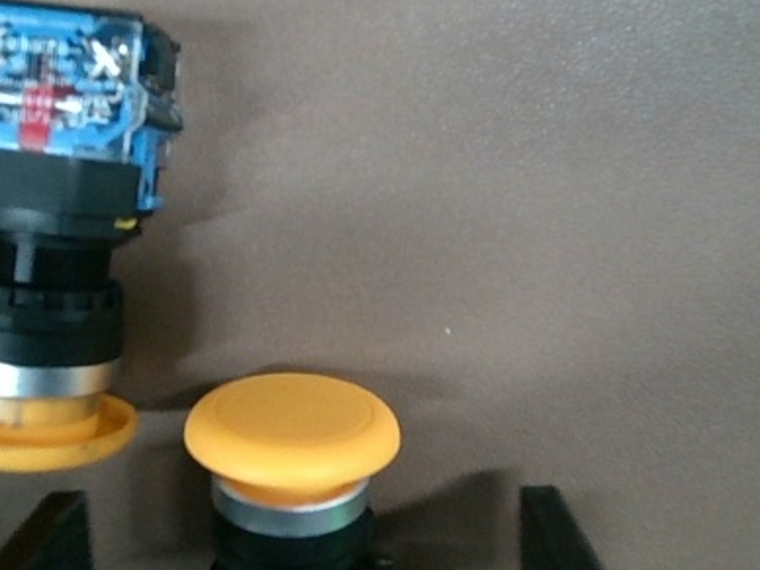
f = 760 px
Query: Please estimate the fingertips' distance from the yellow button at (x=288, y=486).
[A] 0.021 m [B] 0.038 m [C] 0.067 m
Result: B
